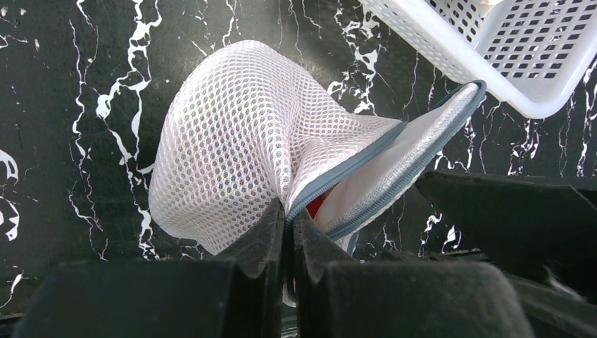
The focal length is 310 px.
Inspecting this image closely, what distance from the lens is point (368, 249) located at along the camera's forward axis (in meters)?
0.37

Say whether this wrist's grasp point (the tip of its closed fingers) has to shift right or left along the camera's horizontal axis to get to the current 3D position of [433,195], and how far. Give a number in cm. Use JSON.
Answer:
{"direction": "right", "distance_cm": 8.0}

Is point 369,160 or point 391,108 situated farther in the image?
point 391,108

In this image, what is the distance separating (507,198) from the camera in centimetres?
14.7

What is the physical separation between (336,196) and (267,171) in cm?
3.5

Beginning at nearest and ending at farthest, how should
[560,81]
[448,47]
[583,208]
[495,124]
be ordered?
[583,208] → [448,47] → [560,81] → [495,124]

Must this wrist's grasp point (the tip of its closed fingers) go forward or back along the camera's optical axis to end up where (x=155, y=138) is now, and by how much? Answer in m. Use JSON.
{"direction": "forward", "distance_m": 0.128}

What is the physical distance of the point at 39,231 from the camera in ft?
0.87

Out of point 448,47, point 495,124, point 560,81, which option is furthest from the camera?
point 495,124

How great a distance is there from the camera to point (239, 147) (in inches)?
5.97

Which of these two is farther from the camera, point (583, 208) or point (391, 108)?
point (391, 108)

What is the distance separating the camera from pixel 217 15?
0.895ft

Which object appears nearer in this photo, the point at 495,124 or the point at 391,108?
the point at 391,108

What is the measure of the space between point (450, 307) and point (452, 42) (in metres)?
0.25

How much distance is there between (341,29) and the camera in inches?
12.13

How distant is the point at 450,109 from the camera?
138 millimetres

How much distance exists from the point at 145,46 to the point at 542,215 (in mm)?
302

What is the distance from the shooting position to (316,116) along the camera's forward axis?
162 millimetres

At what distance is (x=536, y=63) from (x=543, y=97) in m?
0.05

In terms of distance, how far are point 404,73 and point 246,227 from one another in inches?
10.70

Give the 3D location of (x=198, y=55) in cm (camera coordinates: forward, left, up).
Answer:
(27.4, 8.5, 10.5)

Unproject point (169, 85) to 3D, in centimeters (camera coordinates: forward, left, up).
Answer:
(27.2, 11.1, 7.8)

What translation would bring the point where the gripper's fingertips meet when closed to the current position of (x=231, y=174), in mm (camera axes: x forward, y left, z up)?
(5, 28, 16)

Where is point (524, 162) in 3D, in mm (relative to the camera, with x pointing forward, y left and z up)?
(421, -325, 13)

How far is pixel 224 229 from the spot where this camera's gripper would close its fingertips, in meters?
0.04

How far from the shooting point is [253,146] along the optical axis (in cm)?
14.8

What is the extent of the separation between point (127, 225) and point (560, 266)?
0.32 m
